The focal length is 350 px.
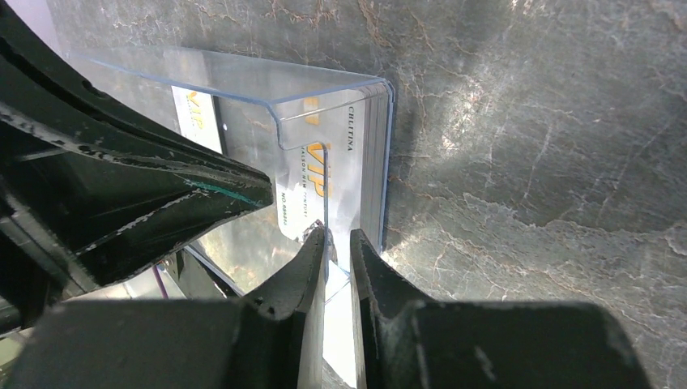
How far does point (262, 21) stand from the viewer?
0.18 metres

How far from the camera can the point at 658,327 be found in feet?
0.36

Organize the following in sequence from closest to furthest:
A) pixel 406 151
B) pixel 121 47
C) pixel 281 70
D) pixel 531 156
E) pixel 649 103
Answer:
1. pixel 649 103
2. pixel 531 156
3. pixel 406 151
4. pixel 281 70
5. pixel 121 47

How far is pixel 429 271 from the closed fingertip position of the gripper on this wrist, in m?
0.05

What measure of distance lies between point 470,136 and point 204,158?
107mm

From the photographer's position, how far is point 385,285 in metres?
0.09

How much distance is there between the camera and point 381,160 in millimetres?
157

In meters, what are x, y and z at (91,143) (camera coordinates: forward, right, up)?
(0.105, -0.076, 0.016)

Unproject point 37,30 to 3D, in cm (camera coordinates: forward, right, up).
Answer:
(51.9, -45.4, 24.7)

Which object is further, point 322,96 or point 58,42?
point 58,42

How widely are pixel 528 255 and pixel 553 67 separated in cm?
6.6

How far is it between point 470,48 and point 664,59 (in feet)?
0.17

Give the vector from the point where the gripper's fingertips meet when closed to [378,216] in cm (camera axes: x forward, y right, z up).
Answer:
(2.2, 1.9, 0.7)

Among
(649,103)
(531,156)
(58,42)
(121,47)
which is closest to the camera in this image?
(649,103)

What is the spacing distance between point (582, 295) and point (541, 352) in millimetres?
113

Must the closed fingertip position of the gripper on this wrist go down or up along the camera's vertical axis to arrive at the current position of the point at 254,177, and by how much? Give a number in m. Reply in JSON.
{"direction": "up", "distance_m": 0.025}

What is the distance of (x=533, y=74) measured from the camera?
107 mm

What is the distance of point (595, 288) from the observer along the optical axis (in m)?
0.12

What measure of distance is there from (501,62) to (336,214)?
0.09 m

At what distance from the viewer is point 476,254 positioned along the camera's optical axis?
144 millimetres

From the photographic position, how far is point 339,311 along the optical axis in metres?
0.23

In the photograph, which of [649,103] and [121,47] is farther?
[121,47]

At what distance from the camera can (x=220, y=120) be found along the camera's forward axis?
24.6 cm

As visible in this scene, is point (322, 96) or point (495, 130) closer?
point (495, 130)

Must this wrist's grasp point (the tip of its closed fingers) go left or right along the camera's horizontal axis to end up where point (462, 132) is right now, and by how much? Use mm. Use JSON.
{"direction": "right", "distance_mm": 46}

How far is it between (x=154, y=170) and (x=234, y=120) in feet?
0.37

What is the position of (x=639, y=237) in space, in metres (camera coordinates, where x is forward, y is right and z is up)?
(0.103, 0.088, -0.012)
